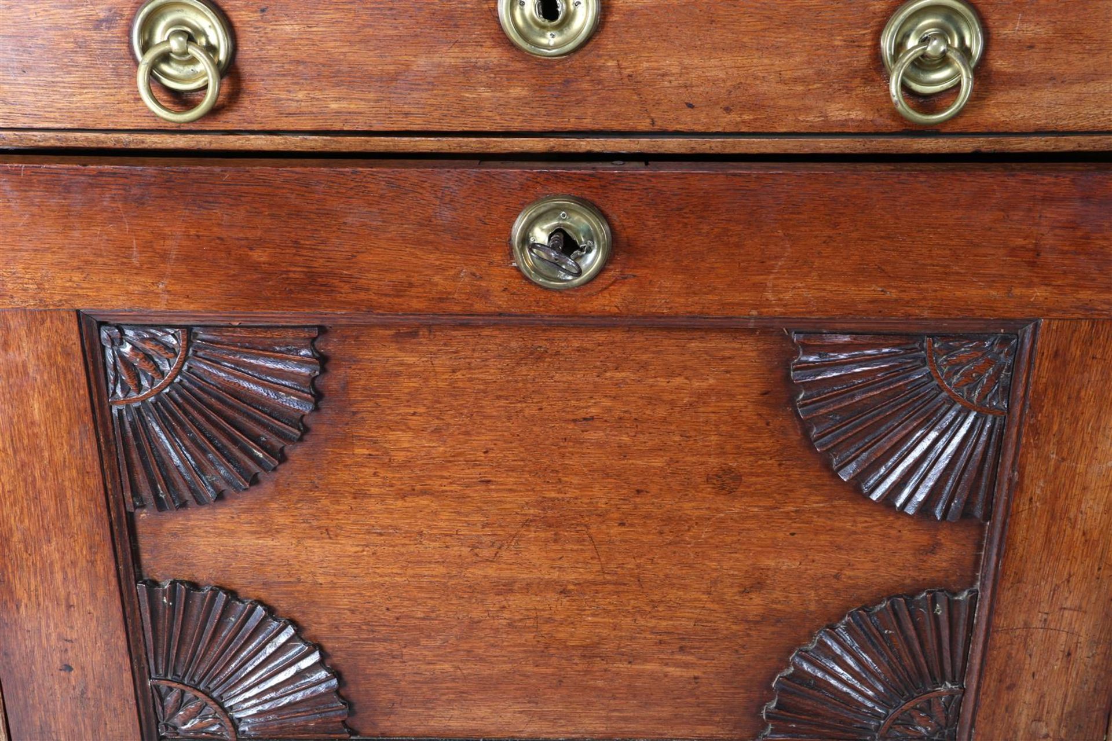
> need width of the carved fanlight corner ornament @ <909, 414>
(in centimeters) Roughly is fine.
11 cm
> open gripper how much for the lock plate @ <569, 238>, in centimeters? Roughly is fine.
5 cm
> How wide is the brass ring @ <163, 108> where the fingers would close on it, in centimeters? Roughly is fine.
4 cm
